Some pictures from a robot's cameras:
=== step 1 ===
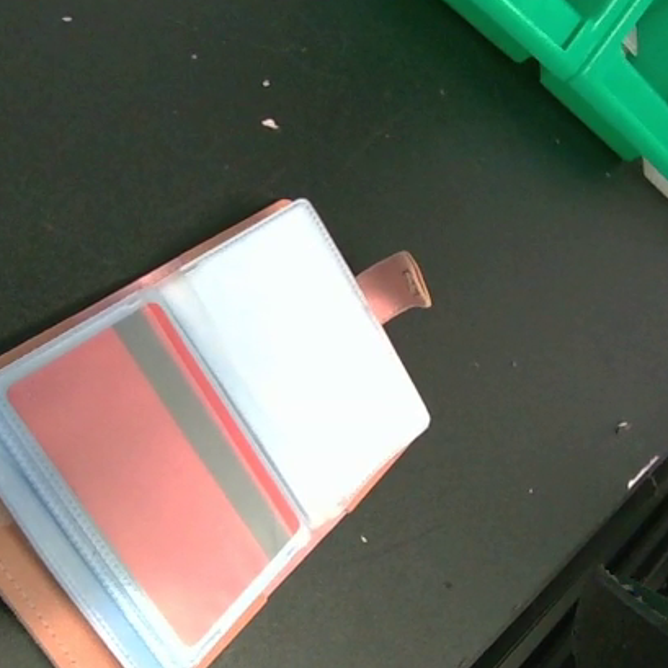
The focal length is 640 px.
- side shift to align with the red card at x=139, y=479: 0.040 meters left
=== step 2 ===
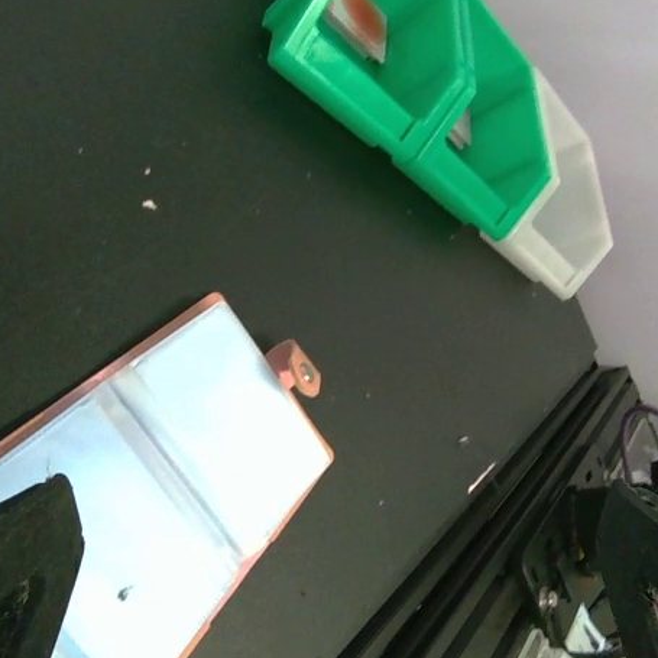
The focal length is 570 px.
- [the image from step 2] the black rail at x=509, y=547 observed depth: 0.384 meters
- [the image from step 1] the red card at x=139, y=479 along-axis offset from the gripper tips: 0.074 meters
